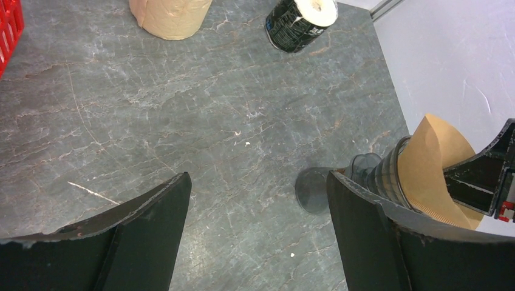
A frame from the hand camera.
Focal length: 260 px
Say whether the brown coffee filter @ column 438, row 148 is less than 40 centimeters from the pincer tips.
yes
